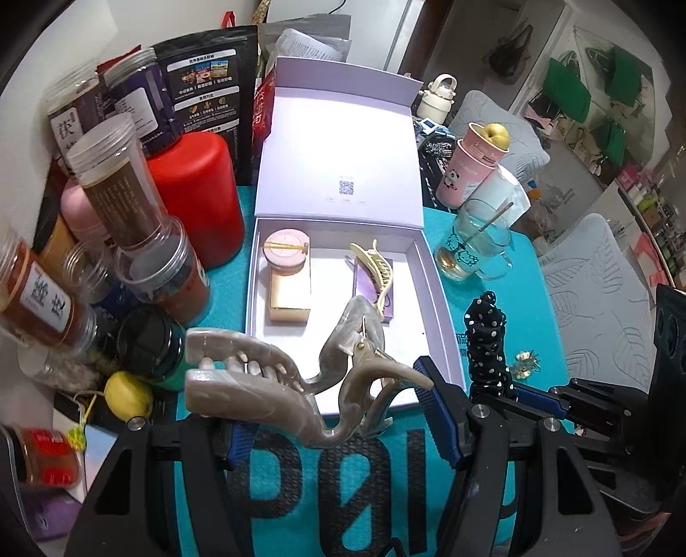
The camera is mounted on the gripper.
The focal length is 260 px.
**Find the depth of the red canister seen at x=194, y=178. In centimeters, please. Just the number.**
20.0

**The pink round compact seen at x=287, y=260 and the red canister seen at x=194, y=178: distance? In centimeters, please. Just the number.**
13.0

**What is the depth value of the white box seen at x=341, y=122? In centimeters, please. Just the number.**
31.9

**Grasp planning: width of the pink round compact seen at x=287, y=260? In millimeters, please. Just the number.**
50

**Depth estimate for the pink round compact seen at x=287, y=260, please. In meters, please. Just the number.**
0.276

